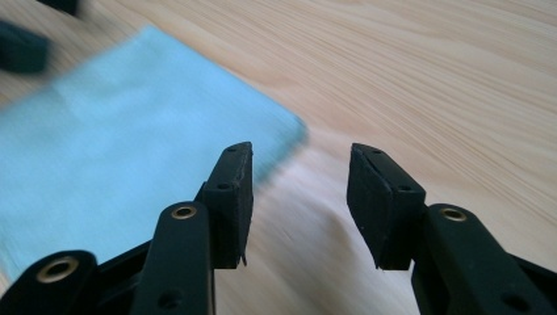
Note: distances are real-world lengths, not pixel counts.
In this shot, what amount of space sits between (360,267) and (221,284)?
0.173ft

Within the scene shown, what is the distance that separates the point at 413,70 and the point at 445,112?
0.034 m

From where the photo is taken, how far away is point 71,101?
156 mm

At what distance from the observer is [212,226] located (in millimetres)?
71

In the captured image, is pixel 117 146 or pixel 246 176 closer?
pixel 246 176

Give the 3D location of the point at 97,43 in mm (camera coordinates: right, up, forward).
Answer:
(-117, 74, 184)

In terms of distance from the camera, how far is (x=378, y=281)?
0.346 feet

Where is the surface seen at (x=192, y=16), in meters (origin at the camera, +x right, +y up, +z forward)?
(-0.060, 0.099, 0.199)

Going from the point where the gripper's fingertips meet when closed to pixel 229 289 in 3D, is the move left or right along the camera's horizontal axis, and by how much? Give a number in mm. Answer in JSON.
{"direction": "left", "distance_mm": 27}

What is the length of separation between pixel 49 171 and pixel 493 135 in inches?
8.45

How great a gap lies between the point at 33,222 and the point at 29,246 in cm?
1.0

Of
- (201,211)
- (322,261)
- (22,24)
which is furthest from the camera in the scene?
(22,24)

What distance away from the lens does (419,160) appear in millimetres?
134

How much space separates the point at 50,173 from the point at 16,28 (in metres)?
0.064

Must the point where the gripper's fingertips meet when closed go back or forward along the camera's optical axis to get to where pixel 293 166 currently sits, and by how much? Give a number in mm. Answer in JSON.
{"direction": "forward", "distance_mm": 20}

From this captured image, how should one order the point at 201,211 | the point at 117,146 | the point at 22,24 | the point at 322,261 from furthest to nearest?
the point at 22,24 > the point at 117,146 > the point at 322,261 > the point at 201,211

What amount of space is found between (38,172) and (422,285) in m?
0.161

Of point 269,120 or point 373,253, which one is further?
point 269,120

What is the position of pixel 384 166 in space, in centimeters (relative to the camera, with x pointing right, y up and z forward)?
(3.0, -0.2, 8.1)

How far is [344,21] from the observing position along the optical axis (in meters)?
0.194

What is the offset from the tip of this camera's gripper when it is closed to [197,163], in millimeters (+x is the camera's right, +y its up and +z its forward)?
(-46, 4, 21)

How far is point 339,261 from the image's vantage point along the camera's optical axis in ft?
0.359

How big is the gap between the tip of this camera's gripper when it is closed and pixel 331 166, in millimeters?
26

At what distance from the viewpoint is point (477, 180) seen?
128 mm

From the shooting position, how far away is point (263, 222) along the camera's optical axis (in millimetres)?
118

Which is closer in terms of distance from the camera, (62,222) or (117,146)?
(62,222)

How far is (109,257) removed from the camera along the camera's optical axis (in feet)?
0.363
